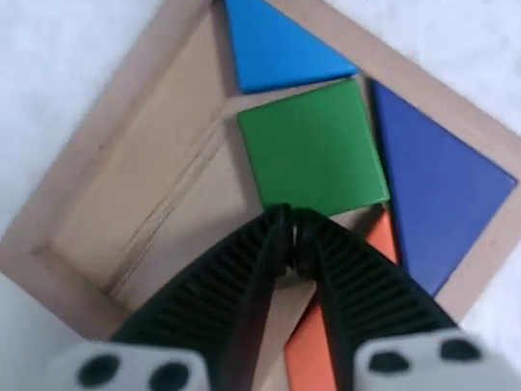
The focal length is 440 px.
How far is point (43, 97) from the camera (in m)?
0.138
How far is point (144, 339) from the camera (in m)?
0.081
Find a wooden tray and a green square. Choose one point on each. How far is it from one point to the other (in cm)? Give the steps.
Wooden tray: at (133, 82), depth ≈ 13.5 cm
Green square: at (309, 149), depth ≈ 12.9 cm
Difference across the image ≈ 5.8 cm
Depth difference = 13.5 - 12.9 = 0.6 cm
Total distance = √(difference across the image² + depth difference²) = √(5.8² + 0.6²) = 5.8 cm
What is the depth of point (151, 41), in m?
0.134
